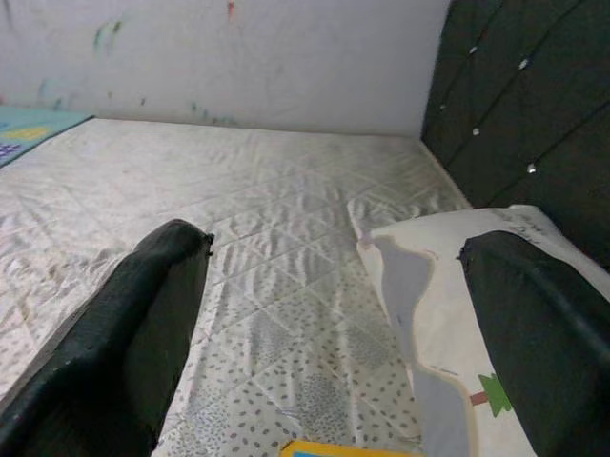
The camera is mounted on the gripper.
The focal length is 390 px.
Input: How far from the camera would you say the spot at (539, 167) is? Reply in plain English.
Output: 726 millimetres from the camera.
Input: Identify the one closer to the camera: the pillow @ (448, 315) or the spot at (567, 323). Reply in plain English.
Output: The spot at (567, 323) is closer to the camera.
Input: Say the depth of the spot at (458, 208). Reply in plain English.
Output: Estimated at 973 millimetres.
